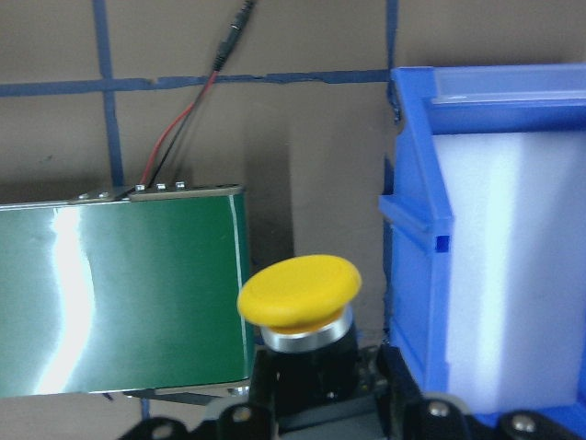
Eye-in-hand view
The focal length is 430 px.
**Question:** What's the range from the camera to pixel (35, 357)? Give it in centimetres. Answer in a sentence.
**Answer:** From where the picture was taken, pixel (35, 357) is about 33.1 centimeters away.

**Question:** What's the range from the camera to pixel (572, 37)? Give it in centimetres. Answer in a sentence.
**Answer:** The range from the camera to pixel (572, 37) is 36.0 centimeters.

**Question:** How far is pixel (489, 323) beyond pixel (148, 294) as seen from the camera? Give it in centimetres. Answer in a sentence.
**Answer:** Seen from the camera, pixel (489, 323) lies further off than pixel (148, 294) by about 6.0 centimeters.

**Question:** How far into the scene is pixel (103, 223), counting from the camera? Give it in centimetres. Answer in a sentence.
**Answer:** The range from the camera to pixel (103, 223) is 31.0 centimeters.

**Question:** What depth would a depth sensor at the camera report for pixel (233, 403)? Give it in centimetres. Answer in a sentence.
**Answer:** From the lens, pixel (233, 403) is about 11.7 centimeters away.

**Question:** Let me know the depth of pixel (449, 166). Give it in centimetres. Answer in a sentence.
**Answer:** The depth of pixel (449, 166) is 35.2 centimeters.

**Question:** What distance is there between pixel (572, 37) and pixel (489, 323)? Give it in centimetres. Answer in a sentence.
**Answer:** The real-world distance between pixel (572, 37) and pixel (489, 323) is approximately 25.7 centimeters.

